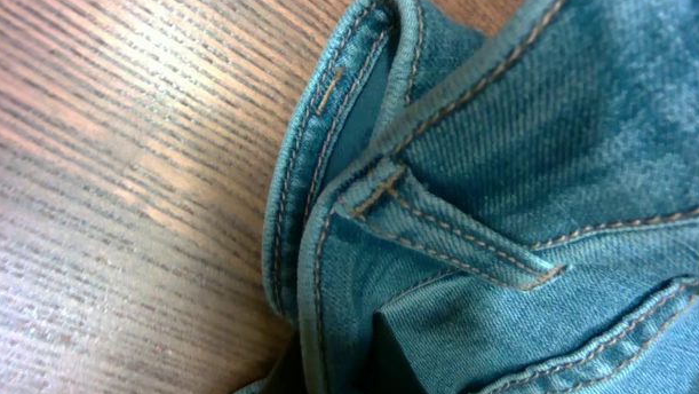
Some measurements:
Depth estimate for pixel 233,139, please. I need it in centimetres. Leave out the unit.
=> 9.0
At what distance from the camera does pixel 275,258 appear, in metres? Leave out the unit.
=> 0.094
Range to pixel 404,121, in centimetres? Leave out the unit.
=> 10.0
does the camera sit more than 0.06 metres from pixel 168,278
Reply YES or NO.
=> YES.
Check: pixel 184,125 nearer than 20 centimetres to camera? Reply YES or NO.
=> YES.
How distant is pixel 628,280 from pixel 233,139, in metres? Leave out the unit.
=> 0.136
